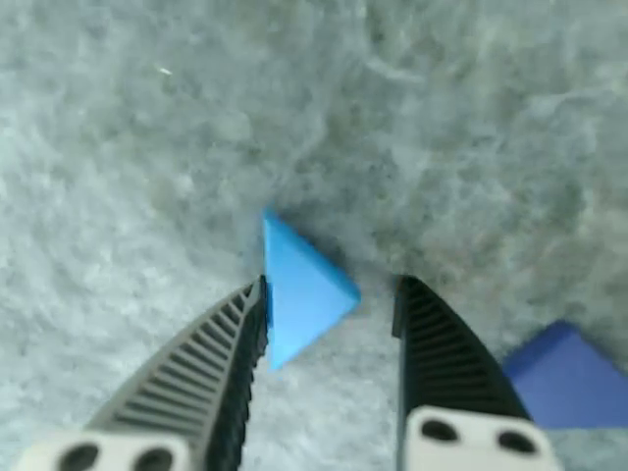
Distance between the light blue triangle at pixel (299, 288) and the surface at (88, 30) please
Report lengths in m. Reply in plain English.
approx 0.076m
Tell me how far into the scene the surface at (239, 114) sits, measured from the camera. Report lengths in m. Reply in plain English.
That's 0.103m.
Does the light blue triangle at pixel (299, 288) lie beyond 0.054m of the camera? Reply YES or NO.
YES
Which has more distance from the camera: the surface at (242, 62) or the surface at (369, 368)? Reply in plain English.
It's the surface at (369, 368).
